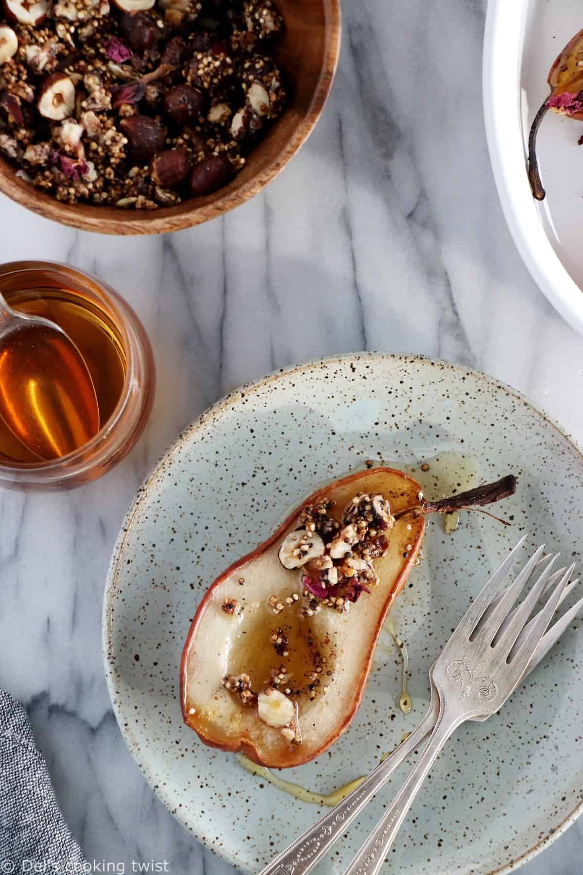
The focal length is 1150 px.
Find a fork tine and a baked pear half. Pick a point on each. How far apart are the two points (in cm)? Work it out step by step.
Fork tine: at (489, 590), depth: about 39.9 cm
Baked pear half: at (306, 617), depth: about 38.7 cm
Difference in the image plane: about 6.4 cm
Depth difference = 39.9 - 38.7 = 1.2 cm
Total distance = sqrt(difference in the image plane^2 + depth difference^2) = sqrt(6.4^2 + 1.2^2) = 6.5 cm
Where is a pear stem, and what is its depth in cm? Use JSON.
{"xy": [468, 498], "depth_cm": 39.0}
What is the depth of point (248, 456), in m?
0.401
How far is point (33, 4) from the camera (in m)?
0.355
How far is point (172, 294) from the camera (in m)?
0.416
